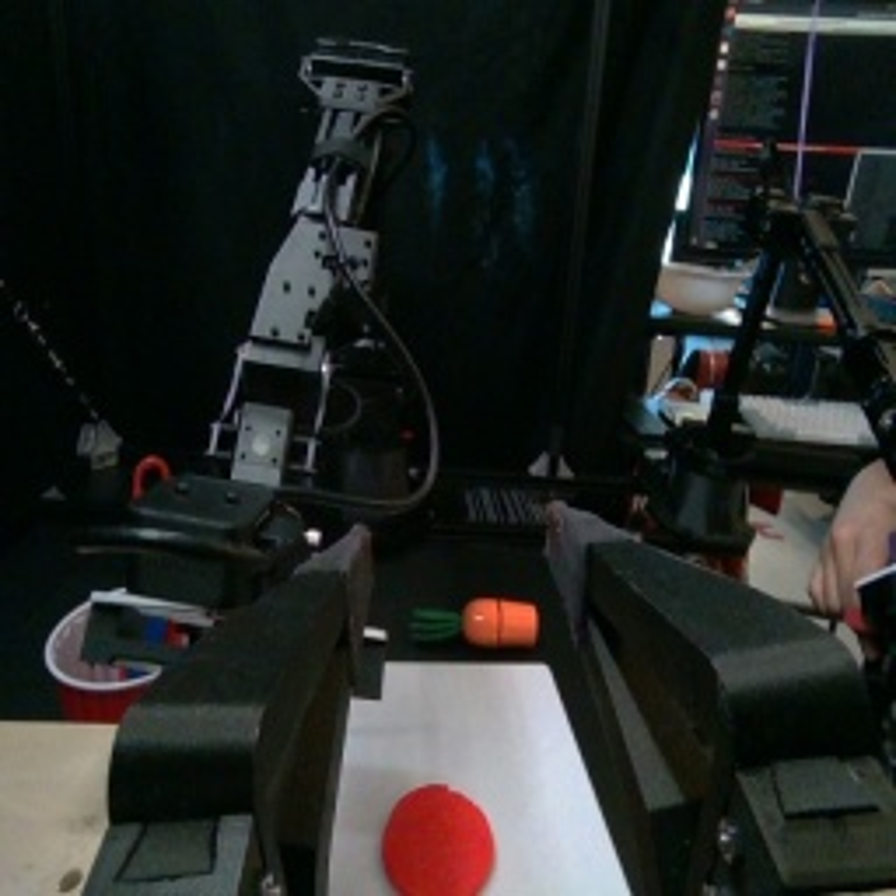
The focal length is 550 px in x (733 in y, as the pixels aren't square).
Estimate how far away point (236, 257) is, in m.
0.83
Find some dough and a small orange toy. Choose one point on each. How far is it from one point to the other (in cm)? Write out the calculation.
Dough: at (439, 841), depth ≈ 35.3 cm
Small orange toy: at (495, 624), depth ≈ 52.8 cm
Gap in the image plane ≈ 8.3 cm
Depth gap = 52.8 − 35.3 = 17.5 cm
Straight-line distance = √(gap in the image plane² + depth gap²) = √(8.3² + 17.5²) = 19.4 cm
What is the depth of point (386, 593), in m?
0.59
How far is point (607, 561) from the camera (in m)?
0.11
